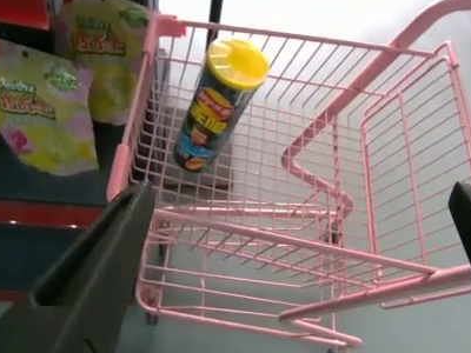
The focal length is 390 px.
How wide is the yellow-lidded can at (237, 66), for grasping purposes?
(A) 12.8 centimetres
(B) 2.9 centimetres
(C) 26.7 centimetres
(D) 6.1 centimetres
(D) 6.1 centimetres
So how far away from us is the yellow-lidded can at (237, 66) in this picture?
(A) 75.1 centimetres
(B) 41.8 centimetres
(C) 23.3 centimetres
(B) 41.8 centimetres
